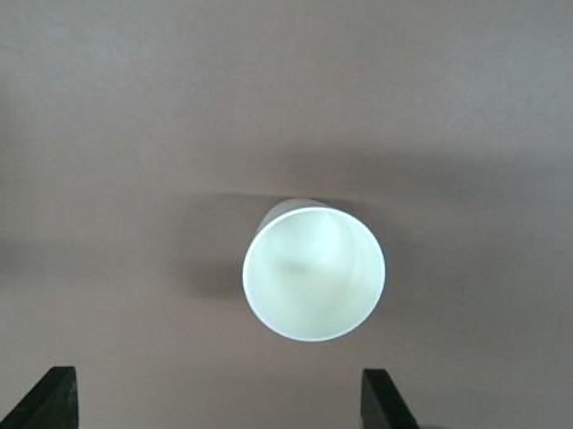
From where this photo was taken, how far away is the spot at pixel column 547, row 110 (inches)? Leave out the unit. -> 13.4
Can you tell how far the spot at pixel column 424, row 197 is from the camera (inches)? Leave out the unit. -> 13.6
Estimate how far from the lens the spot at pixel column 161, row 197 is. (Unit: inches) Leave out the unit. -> 13.0
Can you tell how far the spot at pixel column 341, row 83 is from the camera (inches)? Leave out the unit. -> 12.8
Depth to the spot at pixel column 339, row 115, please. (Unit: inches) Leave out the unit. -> 12.9
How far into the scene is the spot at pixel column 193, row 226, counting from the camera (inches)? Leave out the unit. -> 13.3
